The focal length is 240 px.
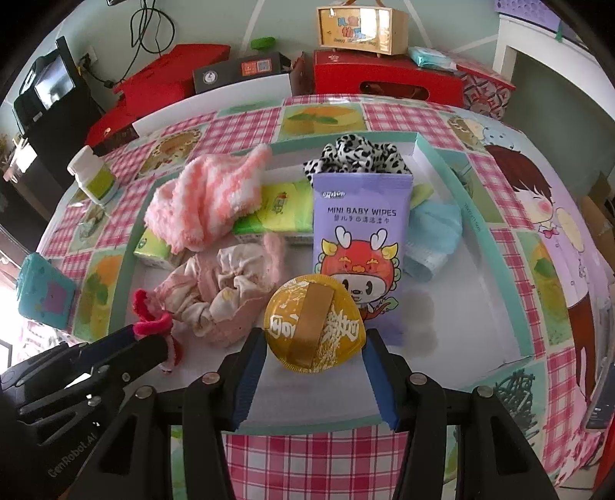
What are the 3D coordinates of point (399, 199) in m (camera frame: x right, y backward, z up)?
(0.051, -0.126, 0.042)

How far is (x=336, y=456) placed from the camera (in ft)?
0.349

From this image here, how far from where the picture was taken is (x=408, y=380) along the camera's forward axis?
0.073 metres

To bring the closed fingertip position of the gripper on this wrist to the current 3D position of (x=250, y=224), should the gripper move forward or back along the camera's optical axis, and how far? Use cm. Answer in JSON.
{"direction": "forward", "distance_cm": 2.7}

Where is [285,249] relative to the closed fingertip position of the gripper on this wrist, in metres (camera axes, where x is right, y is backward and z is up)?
(-0.018, -0.020, 0.050)

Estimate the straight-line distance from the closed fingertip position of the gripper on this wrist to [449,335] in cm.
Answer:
8.8

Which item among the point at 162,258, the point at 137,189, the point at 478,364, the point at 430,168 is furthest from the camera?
the point at 137,189

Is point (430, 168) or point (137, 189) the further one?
point (137, 189)

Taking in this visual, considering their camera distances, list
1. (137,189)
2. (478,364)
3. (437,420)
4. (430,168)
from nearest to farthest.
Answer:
1. (437,420)
2. (478,364)
3. (430,168)
4. (137,189)

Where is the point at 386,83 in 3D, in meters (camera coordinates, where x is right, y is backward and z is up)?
(0.148, -0.341, 0.373)

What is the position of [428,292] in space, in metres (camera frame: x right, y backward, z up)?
(0.079, -0.146, -0.014)

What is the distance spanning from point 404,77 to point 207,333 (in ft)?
1.732

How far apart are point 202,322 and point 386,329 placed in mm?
109

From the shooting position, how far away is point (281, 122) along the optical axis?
0.273 m

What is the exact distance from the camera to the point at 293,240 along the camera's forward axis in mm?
157

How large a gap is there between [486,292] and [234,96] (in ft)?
1.622

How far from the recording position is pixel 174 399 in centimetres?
6.6

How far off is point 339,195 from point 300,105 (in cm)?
26.1

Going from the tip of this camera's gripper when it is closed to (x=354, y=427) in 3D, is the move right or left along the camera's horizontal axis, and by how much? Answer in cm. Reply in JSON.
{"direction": "right", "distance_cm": 2.0}

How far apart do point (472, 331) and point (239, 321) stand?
0.152 meters

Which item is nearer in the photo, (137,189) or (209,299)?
(209,299)

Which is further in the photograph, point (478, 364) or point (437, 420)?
point (478, 364)

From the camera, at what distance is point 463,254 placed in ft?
0.510

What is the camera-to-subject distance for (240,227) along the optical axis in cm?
15.8

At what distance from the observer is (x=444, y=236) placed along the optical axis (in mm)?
136

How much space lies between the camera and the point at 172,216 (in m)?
0.143

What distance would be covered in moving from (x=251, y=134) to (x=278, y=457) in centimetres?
33.6
